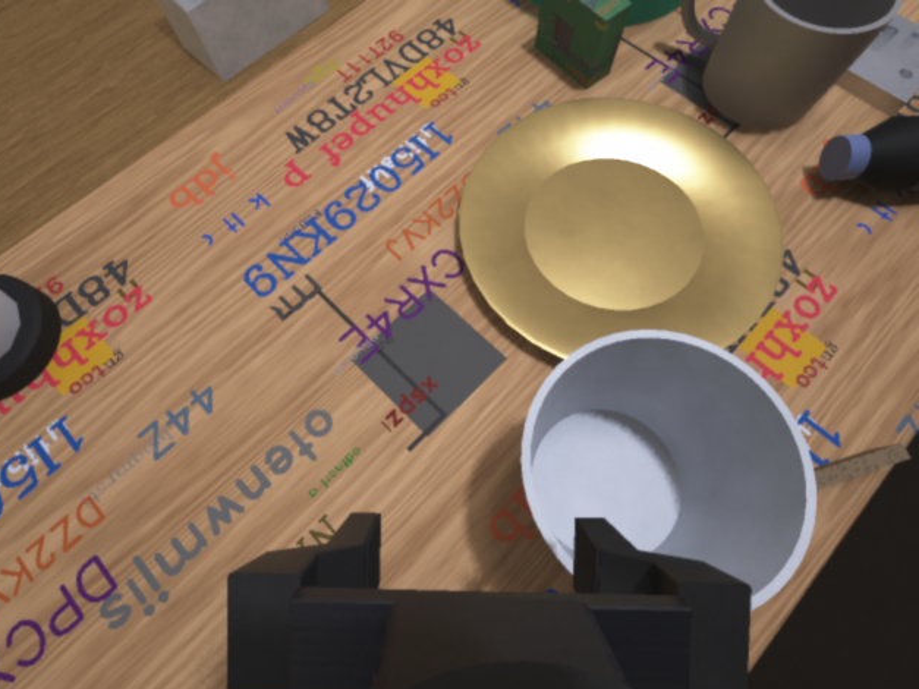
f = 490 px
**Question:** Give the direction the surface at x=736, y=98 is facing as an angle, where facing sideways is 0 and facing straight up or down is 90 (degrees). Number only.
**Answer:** 4

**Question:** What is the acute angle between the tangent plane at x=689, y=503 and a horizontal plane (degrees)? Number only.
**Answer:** 82

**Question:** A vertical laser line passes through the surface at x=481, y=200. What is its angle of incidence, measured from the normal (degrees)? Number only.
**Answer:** 11

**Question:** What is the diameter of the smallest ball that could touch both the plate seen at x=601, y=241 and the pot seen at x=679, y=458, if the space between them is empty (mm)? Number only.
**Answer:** 18

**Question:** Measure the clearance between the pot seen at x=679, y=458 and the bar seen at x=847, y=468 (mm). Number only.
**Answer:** 52

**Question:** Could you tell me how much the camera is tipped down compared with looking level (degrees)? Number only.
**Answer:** 70

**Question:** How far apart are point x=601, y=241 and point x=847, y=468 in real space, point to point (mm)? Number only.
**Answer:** 201

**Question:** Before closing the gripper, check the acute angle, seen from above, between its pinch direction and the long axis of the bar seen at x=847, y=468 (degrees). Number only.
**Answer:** 18

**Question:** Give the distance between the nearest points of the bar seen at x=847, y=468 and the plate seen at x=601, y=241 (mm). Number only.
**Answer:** 82

